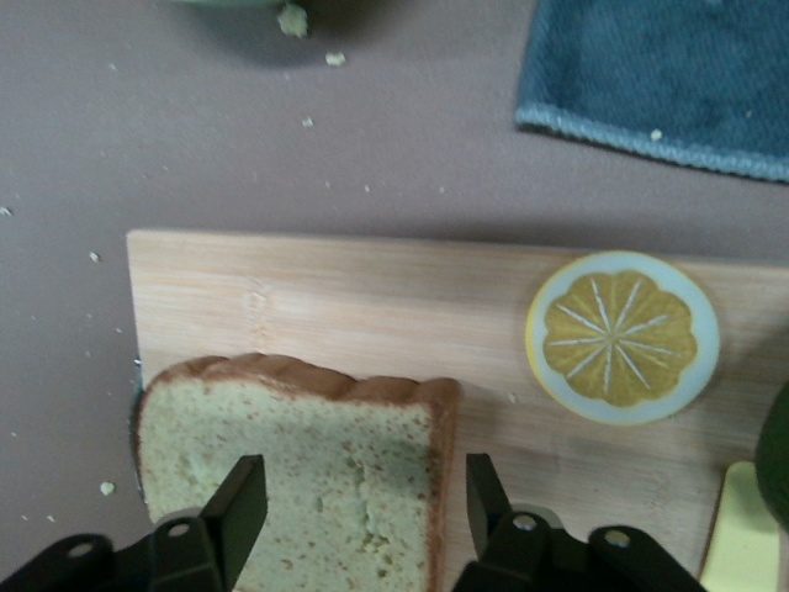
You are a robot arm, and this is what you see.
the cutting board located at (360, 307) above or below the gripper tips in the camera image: above
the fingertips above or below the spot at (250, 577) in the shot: above
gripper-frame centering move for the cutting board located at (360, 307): 0.3 cm to the left, then 5.3 cm up
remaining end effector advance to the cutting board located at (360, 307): 3.1 cm
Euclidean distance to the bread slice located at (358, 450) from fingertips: 1.4 cm
